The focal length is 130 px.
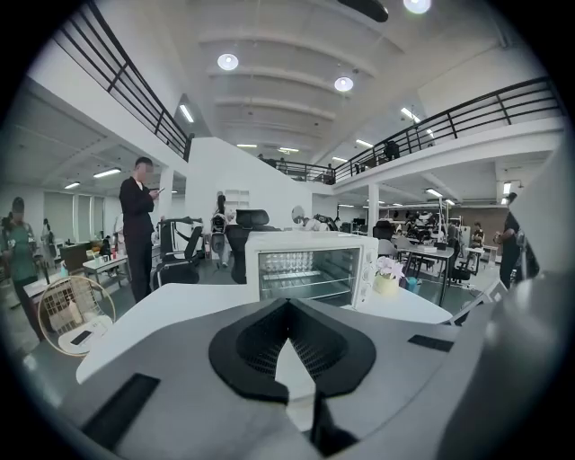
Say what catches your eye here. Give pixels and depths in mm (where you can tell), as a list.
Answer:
- oven [305,269]: 629 mm
- person [137,225]

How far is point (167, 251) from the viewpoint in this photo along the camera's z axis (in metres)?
2.330

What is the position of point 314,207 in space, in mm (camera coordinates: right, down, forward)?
(1539, -1220, 7312)

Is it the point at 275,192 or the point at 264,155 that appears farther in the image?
the point at 264,155

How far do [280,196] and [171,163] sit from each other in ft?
10.628

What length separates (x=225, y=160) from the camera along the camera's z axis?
3.669 metres

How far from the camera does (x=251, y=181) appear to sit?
389.7 cm

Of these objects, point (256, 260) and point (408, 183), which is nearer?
point (256, 260)

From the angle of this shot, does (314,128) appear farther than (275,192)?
Yes

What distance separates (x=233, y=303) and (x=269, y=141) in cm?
905.2

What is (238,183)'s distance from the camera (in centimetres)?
380.4

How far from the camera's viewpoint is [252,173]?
12.761ft

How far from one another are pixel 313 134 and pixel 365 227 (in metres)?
6.795

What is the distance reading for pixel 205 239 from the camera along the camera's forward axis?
338.1cm

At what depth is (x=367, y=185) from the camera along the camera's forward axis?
4.186m

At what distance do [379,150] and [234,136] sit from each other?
741.0 cm

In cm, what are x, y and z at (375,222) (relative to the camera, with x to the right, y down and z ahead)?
(285.7, -25.1, 393.7)

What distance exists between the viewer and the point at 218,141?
3.577 meters
